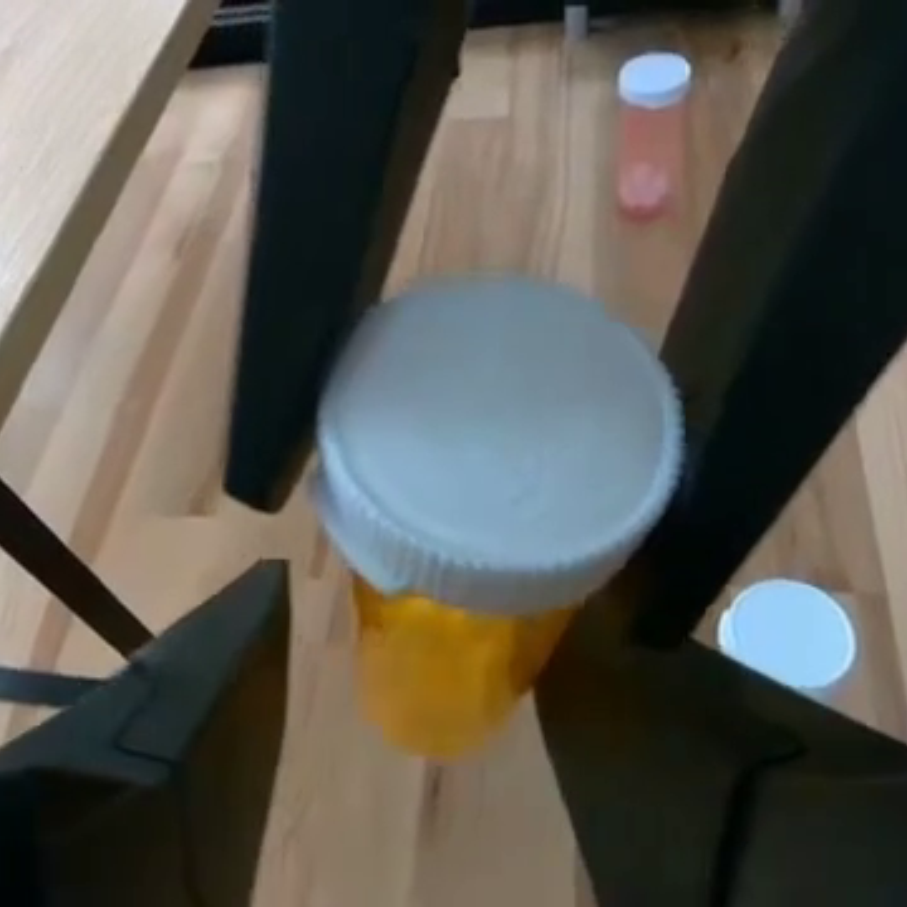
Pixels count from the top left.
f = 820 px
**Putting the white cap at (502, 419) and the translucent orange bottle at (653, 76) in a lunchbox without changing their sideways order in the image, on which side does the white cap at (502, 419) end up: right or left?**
Left.

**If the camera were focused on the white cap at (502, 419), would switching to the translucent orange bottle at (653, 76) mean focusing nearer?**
No.

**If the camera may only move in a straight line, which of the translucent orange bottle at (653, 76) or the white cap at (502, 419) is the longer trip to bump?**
The translucent orange bottle.

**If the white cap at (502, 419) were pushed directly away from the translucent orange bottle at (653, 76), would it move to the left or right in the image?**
Left.

